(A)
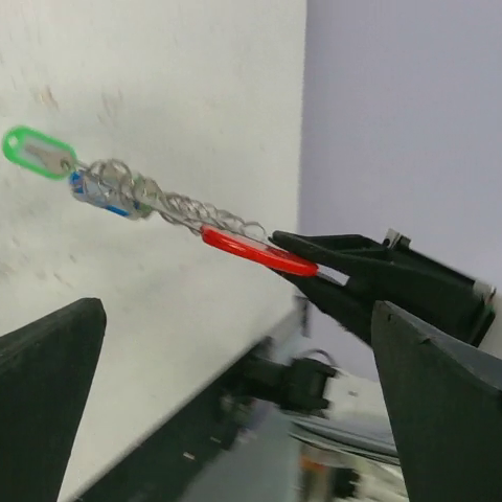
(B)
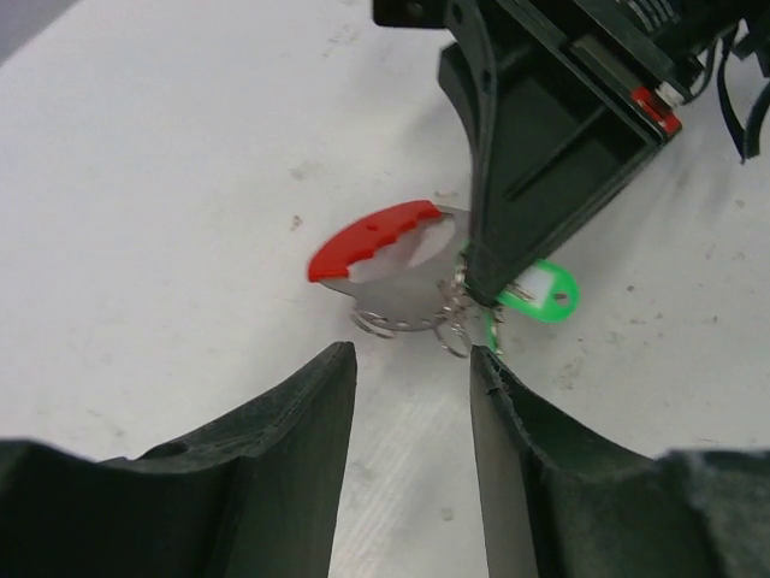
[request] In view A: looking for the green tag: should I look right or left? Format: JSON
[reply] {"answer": "left"}
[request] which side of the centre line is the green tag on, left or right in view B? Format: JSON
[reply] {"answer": "right"}
